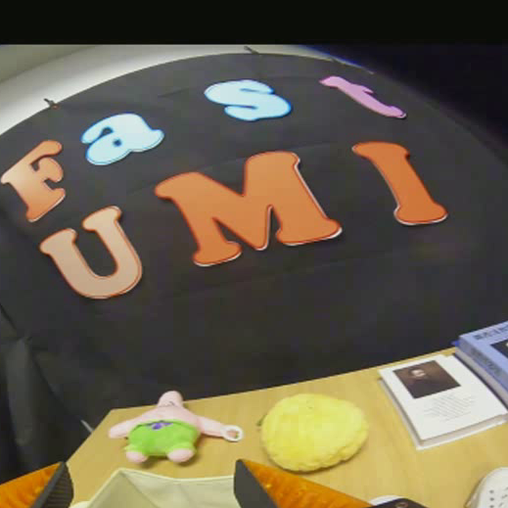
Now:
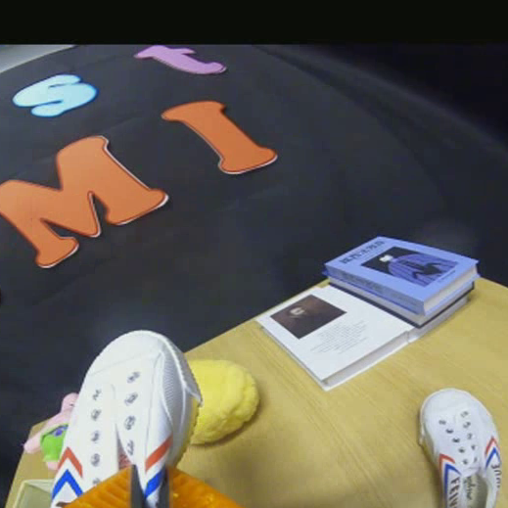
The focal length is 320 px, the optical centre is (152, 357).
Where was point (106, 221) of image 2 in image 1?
[276, 238]
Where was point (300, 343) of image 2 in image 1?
[414, 402]
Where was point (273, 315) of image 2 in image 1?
[395, 371]
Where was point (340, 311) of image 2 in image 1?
[455, 383]
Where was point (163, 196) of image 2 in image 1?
[337, 228]
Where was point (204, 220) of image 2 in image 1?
[360, 262]
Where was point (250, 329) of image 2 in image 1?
[368, 377]
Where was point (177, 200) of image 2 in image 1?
[348, 235]
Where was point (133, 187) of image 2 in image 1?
[312, 212]
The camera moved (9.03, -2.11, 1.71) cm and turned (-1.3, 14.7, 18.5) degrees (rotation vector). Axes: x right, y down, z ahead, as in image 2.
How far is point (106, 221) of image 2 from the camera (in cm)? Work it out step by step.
Match in image 1: (276, 238)
Lens distortion: too large to triangulate
Depth by eye ≈ 63.8 cm
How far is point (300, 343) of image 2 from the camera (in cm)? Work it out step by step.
Match in image 1: (414, 402)
Lens distortion: too large to triangulate
Depth by eye ≈ 46.8 cm
